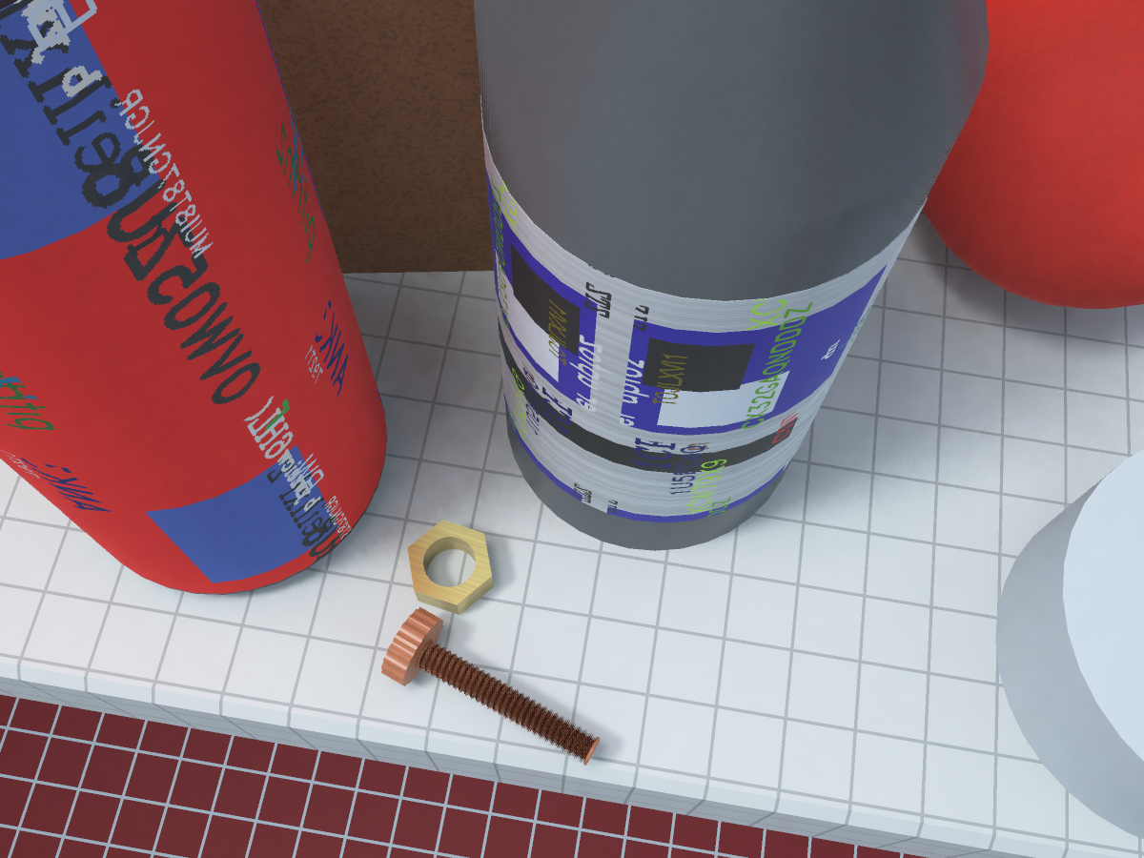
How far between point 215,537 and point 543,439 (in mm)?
49

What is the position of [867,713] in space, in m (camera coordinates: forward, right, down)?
(0.189, 0.048, 0.046)

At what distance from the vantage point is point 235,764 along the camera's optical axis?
3.567 feet

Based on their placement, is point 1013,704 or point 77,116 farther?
point 1013,704

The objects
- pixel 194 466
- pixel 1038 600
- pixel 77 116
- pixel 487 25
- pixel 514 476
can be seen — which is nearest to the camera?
pixel 77 116

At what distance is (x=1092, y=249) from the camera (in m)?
0.18

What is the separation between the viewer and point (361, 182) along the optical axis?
19.4cm

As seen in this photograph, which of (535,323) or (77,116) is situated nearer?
(77,116)

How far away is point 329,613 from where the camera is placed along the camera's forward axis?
194 millimetres

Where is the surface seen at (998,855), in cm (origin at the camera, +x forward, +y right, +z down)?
(18.8, 6.9, 6.9)

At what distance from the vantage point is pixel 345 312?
16.0 centimetres

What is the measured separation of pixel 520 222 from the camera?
0.13 meters

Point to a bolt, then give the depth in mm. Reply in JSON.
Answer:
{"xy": [476, 684], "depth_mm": 182}

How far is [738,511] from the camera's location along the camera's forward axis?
0.19 meters

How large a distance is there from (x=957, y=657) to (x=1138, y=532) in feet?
0.12

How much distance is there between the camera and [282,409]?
148 mm

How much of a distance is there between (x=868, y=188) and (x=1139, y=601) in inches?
3.72

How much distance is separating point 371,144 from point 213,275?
0.07m
